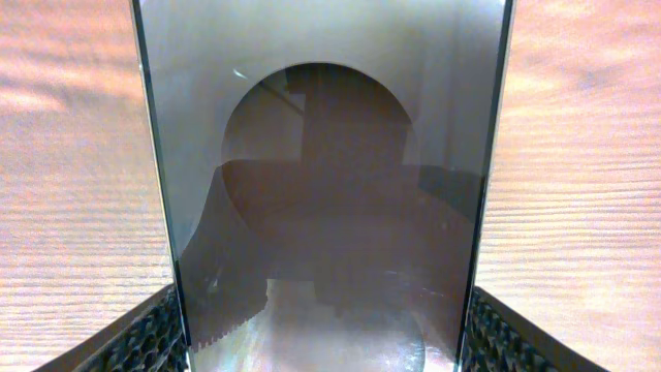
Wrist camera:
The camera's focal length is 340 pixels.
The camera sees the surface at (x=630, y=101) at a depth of fifteen centimetres.
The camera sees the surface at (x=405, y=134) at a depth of seven centimetres.
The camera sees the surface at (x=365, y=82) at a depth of seven centimetres.
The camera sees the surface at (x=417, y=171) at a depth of eight centimetres.
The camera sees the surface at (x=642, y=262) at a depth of sixteen centimetres.
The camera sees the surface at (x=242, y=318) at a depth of nine centimetres.
